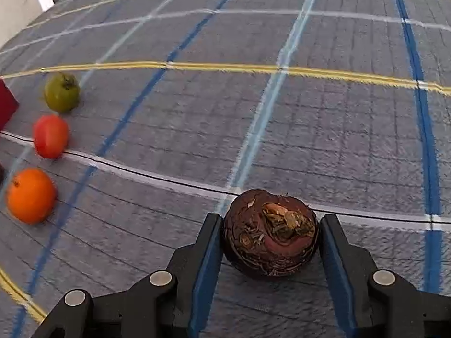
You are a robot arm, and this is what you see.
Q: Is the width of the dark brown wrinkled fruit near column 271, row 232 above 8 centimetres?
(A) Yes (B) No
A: B
